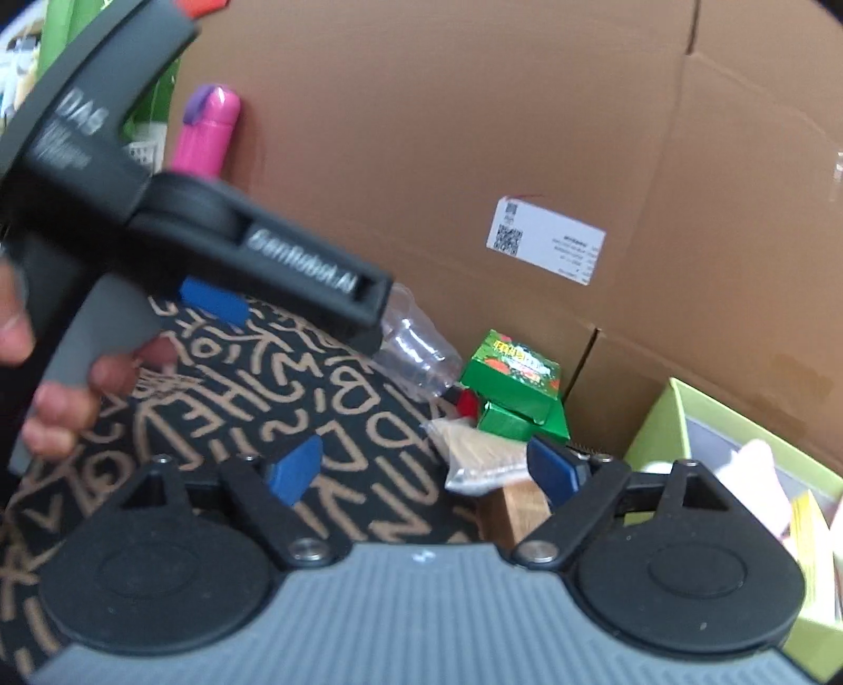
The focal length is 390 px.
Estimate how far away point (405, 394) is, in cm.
28.6
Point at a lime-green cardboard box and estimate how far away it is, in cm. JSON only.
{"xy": [505, 372], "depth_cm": 24.1}
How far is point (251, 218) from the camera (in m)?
0.097
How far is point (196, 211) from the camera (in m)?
0.088
